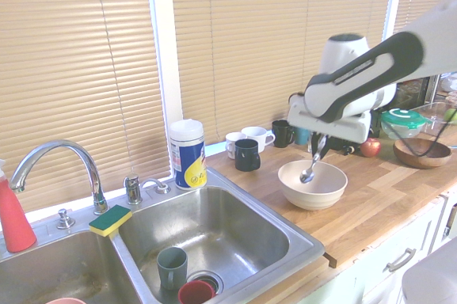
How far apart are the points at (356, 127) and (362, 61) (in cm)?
29.5
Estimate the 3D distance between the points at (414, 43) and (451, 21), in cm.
4.5
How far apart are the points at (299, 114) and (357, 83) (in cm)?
29.9
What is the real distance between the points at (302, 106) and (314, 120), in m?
0.050
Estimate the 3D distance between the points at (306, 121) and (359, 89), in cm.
30.0
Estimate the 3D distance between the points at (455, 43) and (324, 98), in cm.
21.5
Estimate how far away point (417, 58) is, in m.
0.437
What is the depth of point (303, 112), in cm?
81.1
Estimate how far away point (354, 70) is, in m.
0.522
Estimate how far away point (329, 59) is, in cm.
67.3
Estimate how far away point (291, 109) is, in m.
0.823
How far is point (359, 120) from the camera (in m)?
0.734
